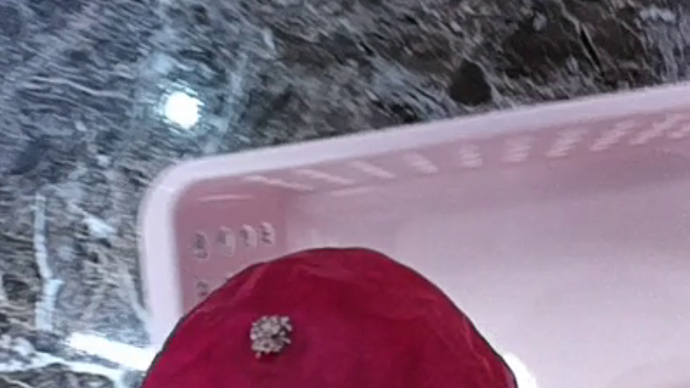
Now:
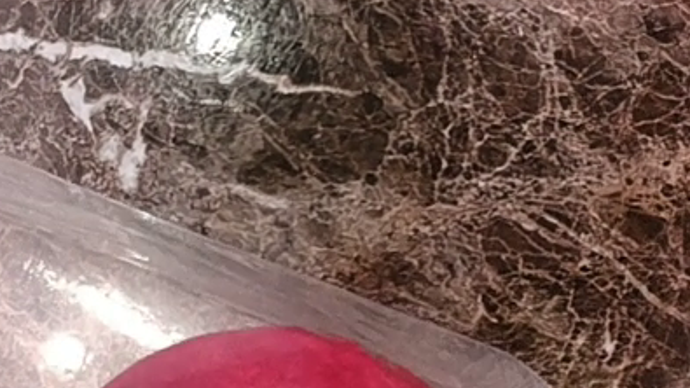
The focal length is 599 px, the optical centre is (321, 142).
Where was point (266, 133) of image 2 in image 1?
out of view
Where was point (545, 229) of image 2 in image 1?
[37, 84]
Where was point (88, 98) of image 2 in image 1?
out of view
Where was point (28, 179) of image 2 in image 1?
out of view
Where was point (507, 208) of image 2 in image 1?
[21, 83]
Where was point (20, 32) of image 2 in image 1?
out of view
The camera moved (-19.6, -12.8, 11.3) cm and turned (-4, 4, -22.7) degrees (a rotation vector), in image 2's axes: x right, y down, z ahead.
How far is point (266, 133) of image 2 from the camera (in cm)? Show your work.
Match in image 1: out of view, so can't triangulate
Depth by eye ≈ 16.7 cm
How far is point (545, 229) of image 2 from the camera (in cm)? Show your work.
Match in image 1: (37, 84)
Lens distortion: too large to triangulate
Depth by eye ≈ 15.1 cm
